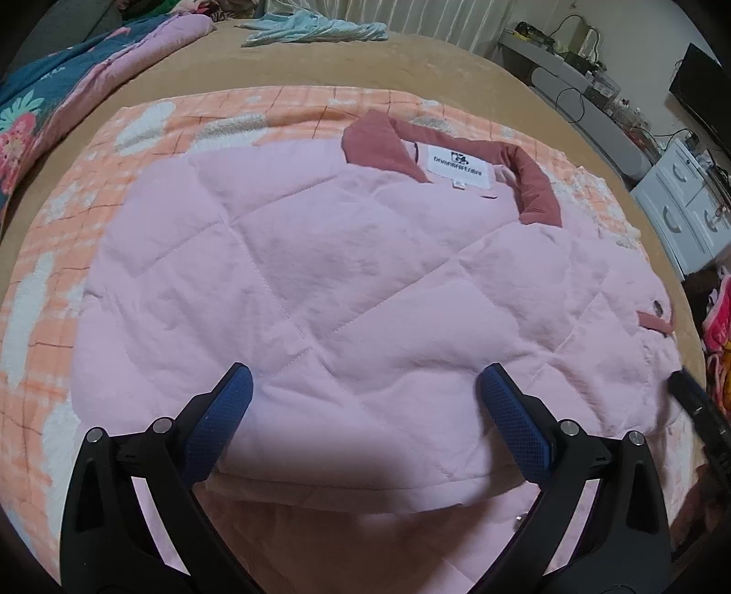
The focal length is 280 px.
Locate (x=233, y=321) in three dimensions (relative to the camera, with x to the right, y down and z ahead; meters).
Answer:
(-0.052, 0.012, 0.102)

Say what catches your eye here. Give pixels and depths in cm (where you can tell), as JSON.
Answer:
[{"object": "bed", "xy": [320, 60], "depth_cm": 43.8}, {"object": "fuzzy checked blanket", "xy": [60, 256]}, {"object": "pink quilted jacket", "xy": [320, 283], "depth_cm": 11.3}, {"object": "checked orange blanket", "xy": [60, 283]}]

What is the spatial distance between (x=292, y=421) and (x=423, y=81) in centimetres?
61.3

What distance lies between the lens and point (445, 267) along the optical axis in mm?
123

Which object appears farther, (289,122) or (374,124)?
(289,122)

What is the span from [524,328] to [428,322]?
4.8 cm

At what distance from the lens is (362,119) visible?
24.1 centimetres

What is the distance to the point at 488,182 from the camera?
0.255m

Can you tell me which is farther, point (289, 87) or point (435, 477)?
point (289, 87)

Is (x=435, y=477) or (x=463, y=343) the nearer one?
(x=435, y=477)

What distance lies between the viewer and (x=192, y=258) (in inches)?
4.32

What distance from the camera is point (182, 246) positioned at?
11.2cm

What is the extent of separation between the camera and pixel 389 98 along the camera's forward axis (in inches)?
13.15

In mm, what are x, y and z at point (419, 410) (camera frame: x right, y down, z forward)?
(19, 42, 93)

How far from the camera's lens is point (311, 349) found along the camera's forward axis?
0.101 metres

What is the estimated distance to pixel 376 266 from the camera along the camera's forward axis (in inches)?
4.65

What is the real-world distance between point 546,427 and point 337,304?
0.283 feet

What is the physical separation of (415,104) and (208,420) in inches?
16.46
